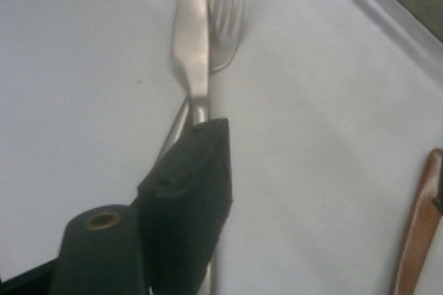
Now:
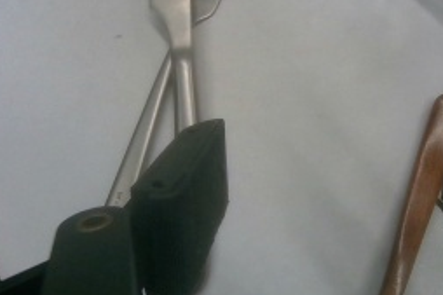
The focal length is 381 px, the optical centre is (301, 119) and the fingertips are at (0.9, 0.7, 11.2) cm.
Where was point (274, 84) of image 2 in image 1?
[282, 133]
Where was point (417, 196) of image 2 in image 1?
[412, 242]
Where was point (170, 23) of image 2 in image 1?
[188, 72]
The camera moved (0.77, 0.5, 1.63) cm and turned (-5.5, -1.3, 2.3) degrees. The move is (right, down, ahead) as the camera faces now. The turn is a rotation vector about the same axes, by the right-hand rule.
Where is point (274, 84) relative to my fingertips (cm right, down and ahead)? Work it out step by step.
Match in image 1: (282, 133)
Lens distortion: small
Without the rotation = (282, 133) rotated by (5.5, 1.3, -2.3) degrees = (290, 97)
Disparity in x = 290 - 274 = 16 px
Pixels from centre = 290 - 301 = -11 px
Depth = (focal length * move right - pixels from centre * move ahead) / disparity = (381 * 0.77 - (-11) * 1.63) / 16 = (293.37 - (-17.93)) / 16 = 311.3 / 16 = 19.5 cm
Right of the camera = (x - centre x) * depth / focal length = (274 - 301) * 19.5 / 381 = -1.4 cm
Down from the camera = (y - centre y) * depth / focal length = (84 - 119) * 19.5 / 381 = -1.8 cm
Offset = (right, down, depth) - fingertips = (-1.4, -1.8, 19.5) - (0.9, 0.7, 11.2) = (-2.3, -2.5, 8.3) cm
If I closed now, would that point be between the fingertips? no
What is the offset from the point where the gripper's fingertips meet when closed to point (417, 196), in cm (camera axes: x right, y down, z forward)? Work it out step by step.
Match in image 1: (412, 242)
Lens distortion: small
Without the rotation = (412, 242) rotated by (5.5, 1.3, -2.3) degrees = (423, 199)
Disparity in x = 423 - 417 = 6 px, too small to triangulate
Depth by eye: about 16.5 cm
Right of the camera = (x - centre x) * depth / focal length = (417 - 301) * 16.5 / 381 = 5.0 cm
Down from the camera = (y - centre y) * depth / focal length = (196 - 119) * 16.5 / 381 = 3.3 cm
Offset = (right, down, depth) - fingertips = (5.0, 3.3, 16.5) - (0.9, 0.7, 11.2) = (4.1, 2.6, 5.3) cm
If I closed now, would that point be between the fingertips? no
